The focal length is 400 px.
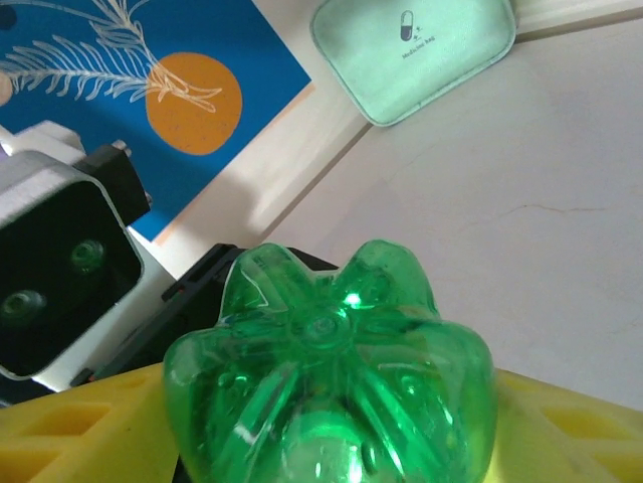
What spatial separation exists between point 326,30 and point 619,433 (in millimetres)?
625

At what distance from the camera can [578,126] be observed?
40.6 centimetres

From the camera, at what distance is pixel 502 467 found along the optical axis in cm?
7.3

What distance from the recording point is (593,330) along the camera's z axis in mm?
270

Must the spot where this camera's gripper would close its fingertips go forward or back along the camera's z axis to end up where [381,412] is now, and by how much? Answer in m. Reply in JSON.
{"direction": "back", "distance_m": 0.027}

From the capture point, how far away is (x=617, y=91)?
405 millimetres

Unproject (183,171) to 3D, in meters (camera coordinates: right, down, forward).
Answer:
(-0.235, -0.120, 0.679)

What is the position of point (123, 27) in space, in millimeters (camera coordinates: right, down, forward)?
(-295, -320, 586)

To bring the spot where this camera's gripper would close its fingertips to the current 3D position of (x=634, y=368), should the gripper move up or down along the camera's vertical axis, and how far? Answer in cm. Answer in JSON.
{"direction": "down", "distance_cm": 4.5}

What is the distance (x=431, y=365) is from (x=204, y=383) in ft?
0.140

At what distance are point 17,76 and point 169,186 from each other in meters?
0.250

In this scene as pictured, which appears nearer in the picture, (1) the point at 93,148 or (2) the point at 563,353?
(2) the point at 563,353

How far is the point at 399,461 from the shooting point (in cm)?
6.4

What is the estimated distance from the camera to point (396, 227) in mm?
490

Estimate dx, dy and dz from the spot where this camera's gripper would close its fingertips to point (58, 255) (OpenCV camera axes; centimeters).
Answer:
(-6.6, -3.0, 0.3)

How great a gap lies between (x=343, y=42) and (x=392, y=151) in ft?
0.589

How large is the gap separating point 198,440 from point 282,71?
2.347 feet

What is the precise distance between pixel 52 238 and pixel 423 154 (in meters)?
0.528

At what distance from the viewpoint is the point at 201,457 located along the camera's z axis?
0.243 feet

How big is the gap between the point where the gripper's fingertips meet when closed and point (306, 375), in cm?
2.3

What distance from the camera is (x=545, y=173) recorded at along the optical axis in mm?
393

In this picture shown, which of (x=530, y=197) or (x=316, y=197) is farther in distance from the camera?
(x=316, y=197)

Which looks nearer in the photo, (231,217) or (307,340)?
(307,340)

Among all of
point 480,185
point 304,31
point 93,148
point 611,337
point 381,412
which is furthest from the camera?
point 304,31

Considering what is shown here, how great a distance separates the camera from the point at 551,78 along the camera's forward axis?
1.610 feet

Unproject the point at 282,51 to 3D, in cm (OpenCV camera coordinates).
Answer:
(-6.5, -33.4, 69.2)

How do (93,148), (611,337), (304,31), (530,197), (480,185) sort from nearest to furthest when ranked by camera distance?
1. (611,337)
2. (530,197)
3. (480,185)
4. (93,148)
5. (304,31)
